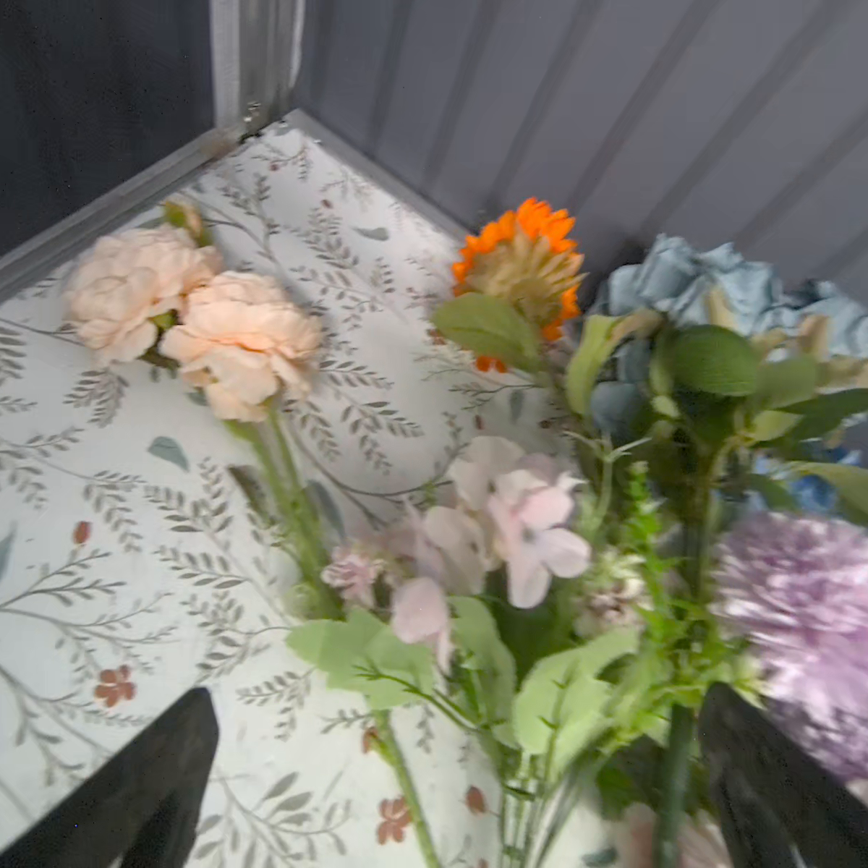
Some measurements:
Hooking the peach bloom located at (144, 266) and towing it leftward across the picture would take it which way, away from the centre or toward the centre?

away from the centre

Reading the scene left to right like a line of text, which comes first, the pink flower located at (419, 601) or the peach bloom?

the peach bloom

